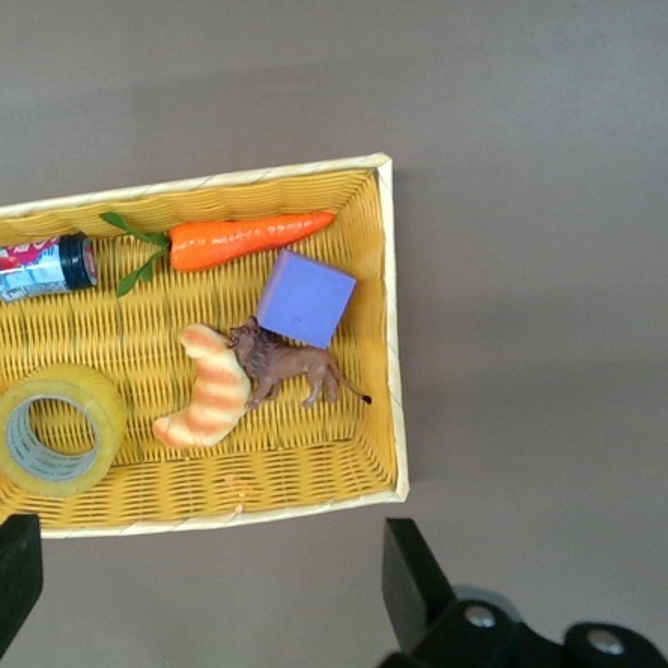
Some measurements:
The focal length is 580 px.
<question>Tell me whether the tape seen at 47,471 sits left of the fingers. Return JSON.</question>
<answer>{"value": true}</answer>
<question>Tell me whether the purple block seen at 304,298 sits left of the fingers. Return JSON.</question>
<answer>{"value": false}</answer>
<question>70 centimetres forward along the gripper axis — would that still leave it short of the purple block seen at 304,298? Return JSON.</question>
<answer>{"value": false}</answer>
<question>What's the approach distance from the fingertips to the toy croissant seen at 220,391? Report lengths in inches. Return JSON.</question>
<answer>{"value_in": 13.5}</answer>
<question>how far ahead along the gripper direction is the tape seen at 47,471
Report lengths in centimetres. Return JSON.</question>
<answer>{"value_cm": 35.1}</answer>
